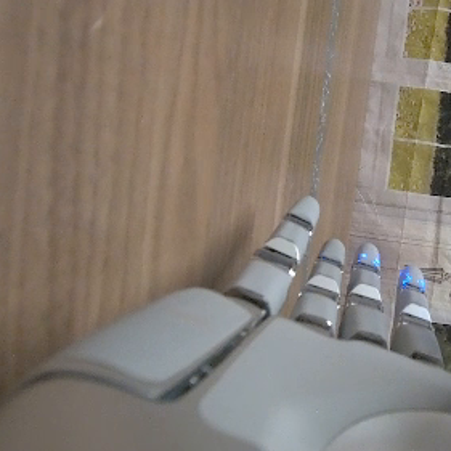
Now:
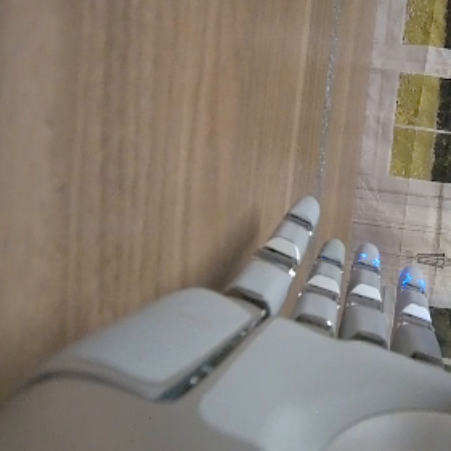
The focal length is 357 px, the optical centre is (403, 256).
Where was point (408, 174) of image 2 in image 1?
[407, 187]
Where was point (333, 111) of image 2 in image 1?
[328, 126]
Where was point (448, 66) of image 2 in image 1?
[449, 80]
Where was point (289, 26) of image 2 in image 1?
[279, 45]
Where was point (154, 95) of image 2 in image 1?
[118, 126]
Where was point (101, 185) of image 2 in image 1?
[51, 226]
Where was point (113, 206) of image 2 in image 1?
[65, 247]
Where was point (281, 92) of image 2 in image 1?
[270, 111]
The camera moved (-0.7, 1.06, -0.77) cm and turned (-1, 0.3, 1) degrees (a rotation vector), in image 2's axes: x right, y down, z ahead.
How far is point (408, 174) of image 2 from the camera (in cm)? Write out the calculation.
Same point in image 1: (407, 187)
Lens distortion: small, but non-square pixels can throw off triangulation
Depth by eye: about 58.3 cm
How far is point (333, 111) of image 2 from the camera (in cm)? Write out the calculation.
Same point in image 1: (328, 126)
Lens distortion: small, but non-square pixels can throw off triangulation
Depth by eye: about 34.8 cm
